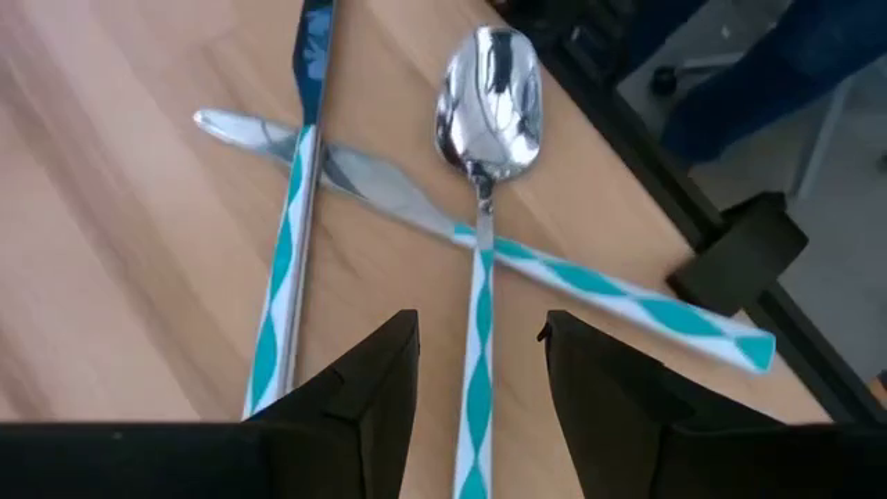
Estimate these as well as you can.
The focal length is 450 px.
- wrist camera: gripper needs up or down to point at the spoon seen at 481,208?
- Up.
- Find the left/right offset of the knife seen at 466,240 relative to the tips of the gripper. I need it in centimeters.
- 0.3 cm to the left.
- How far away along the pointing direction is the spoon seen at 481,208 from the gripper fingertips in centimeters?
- 6.9 cm.
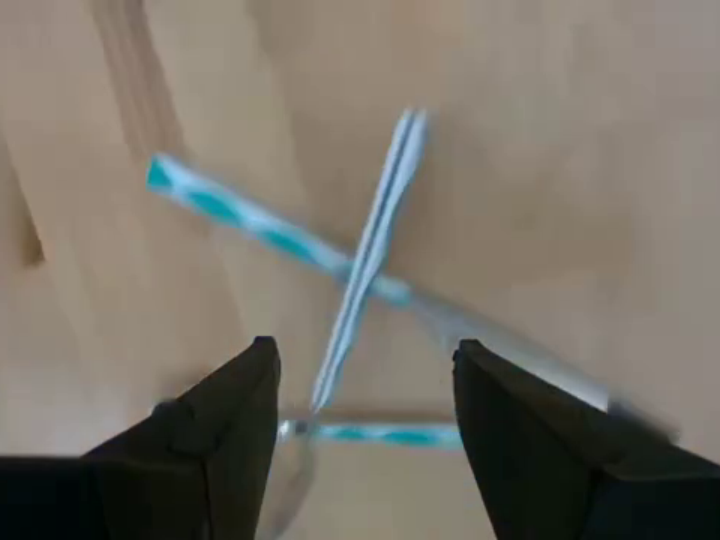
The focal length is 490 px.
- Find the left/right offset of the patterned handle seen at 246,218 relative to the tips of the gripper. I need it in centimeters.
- 4.2 cm to the left.
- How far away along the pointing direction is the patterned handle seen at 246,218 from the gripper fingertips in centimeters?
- 10.0 cm.
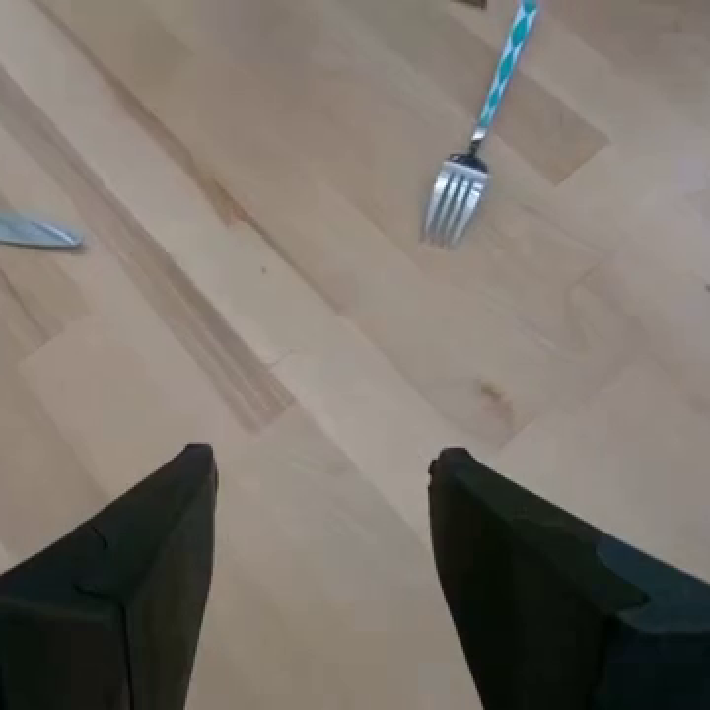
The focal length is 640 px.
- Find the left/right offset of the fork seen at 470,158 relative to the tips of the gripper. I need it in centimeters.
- 9.8 cm to the right.
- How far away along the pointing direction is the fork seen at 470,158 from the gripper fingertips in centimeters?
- 25.4 cm.
